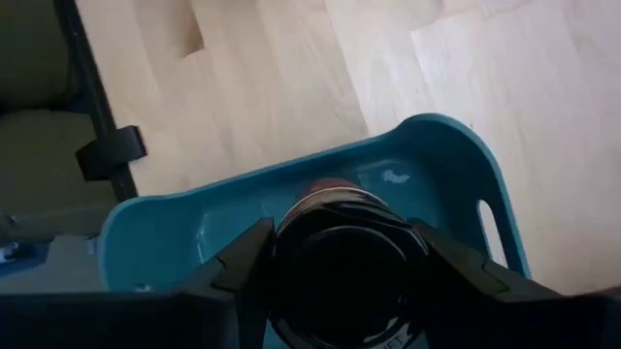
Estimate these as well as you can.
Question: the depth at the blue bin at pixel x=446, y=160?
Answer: 17.6cm

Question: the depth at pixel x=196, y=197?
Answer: 20.0cm

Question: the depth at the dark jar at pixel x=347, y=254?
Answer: 7.7cm

